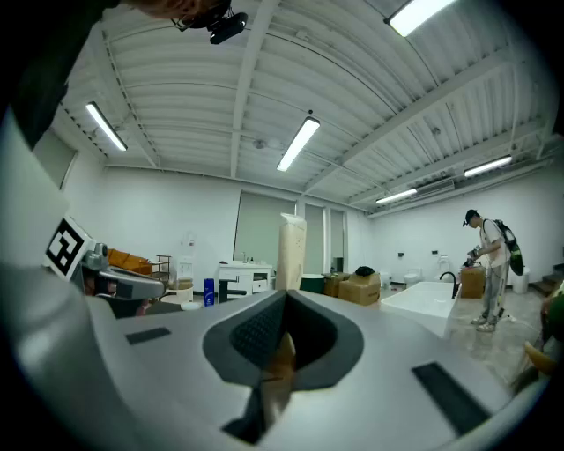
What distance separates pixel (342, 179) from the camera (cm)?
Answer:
About 307.6 cm.
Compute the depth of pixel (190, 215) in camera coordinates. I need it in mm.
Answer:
About 2597 mm.
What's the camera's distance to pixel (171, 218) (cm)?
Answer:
About 239.8 cm.
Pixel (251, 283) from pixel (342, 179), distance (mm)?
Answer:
About 3142 mm.
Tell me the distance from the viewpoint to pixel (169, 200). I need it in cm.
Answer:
About 242.2 cm.
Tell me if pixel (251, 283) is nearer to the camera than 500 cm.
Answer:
Yes.
